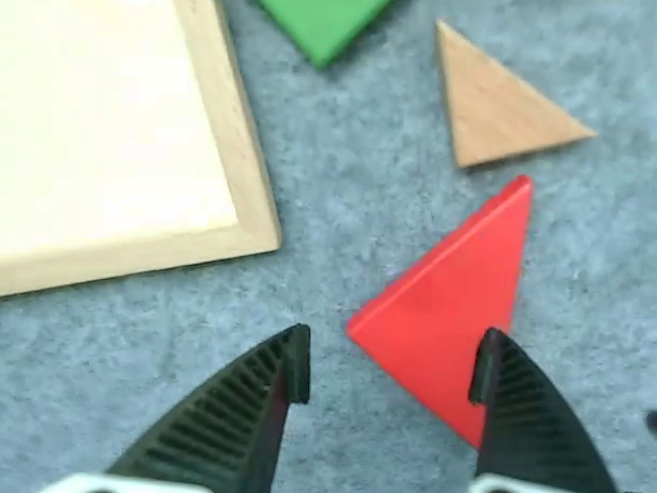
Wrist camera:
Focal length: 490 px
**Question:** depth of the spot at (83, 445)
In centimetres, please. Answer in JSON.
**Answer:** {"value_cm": 18.4}

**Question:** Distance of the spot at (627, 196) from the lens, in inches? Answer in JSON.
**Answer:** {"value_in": 5.4}

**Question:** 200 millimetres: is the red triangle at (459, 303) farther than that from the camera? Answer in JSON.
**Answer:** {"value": false}

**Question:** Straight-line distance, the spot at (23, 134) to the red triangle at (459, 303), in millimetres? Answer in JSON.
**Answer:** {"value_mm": 131}

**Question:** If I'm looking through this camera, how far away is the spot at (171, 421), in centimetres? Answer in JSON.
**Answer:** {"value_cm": 8.8}

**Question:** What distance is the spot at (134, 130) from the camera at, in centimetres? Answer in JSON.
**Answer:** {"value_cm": 13.3}

